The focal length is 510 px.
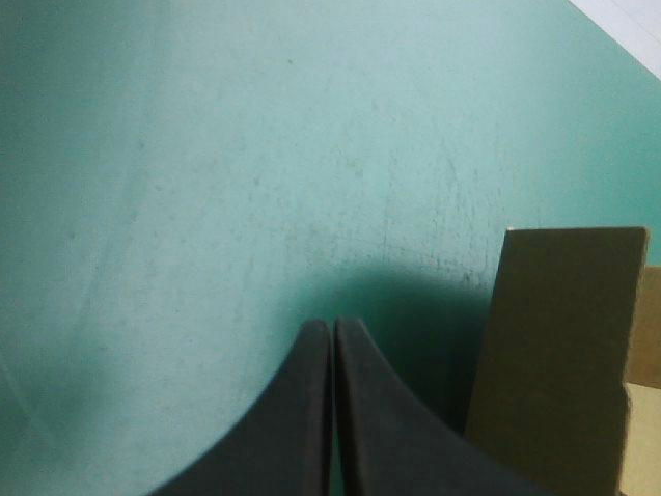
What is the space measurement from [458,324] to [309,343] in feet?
0.85

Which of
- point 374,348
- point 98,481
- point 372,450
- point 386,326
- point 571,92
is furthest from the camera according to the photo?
point 571,92

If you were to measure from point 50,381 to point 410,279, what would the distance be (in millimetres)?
204

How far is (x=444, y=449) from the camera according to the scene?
69 mm

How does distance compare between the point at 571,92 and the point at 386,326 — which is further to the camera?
the point at 571,92

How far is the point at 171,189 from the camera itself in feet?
0.88

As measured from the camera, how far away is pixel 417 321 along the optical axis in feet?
1.07

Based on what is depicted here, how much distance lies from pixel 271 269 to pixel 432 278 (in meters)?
0.11

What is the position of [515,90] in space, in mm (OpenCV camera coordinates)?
(150, -128, 416)

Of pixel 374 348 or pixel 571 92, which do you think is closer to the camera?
pixel 374 348

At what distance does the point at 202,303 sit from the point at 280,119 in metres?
0.12

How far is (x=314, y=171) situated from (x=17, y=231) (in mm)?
161

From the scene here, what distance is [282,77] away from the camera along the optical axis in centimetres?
31.7

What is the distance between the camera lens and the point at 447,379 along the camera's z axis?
33.4 centimetres

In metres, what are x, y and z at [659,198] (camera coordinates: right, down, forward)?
(0.324, -0.049, 0.512)

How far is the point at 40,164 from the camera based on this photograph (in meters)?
0.23

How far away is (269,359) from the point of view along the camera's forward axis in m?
0.28

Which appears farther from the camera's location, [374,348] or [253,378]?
[253,378]

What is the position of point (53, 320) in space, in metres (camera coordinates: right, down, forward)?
(-0.120, 0.031, 0.225)

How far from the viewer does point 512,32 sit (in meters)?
0.43

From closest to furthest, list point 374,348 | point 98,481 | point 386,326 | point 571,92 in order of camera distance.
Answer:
point 374,348, point 98,481, point 386,326, point 571,92

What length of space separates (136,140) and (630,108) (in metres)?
0.48

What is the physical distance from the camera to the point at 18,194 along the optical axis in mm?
226
